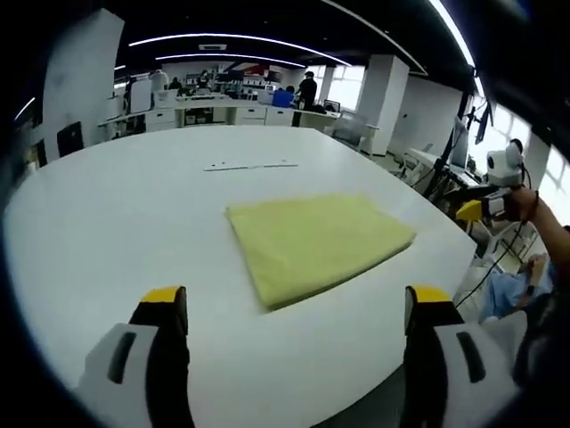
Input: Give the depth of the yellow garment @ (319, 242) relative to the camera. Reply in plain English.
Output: From the viewpoint of this photo, the yellow garment @ (319, 242) is 0.32 m away.
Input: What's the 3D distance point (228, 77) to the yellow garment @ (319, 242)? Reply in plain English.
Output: Point (228, 77) and the yellow garment @ (319, 242) are 6.37 m apart.
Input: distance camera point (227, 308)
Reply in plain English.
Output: The camera depth at point (227, 308) is 0.20 m.
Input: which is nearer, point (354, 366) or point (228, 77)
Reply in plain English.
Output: Looking at point (354, 366) and point (228, 77), the camera sits closer to point (354, 366).
